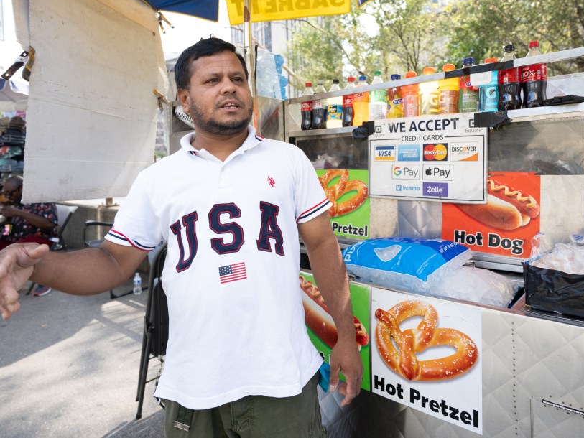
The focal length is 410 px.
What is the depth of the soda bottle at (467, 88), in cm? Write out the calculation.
Edges: (468, 57), (468, 112)
Physical span ~ 29.3 cm
Apparent span = 112 - 57 = 55 px
Distance from the camera = focal length * physical span / apparent span = 410 * 29.3 / 55 = 218.4 cm
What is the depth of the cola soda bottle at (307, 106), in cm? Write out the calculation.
Edges: (308, 81), (305, 130)
Physical span ~ 34.4 cm
Apparent span = sqrt((308 - 305)**2 + (130 - 81)**2) = 49 px
Distance from the camera = focal length * physical span / apparent span = 410 * 34.4 / 49 = 287.8 cm
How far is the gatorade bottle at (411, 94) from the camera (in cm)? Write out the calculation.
Edges: (409, 71), (411, 117)
Physical span ~ 26.8 cm
Apparent span = sqrt((411 - 409)**2 + (117 - 71)**2) = 46 px
Distance from the camera = focal length * physical span / apparent span = 410 * 26.8 / 46 = 238.9 cm
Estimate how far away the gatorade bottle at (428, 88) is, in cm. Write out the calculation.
Edges: (428, 67), (428, 115)
Physical span ~ 27.1 cm
Apparent span = 115 - 67 = 48 px
Distance from the camera = focal length * physical span / apparent span = 410 * 27.1 / 48 = 231.5 cm
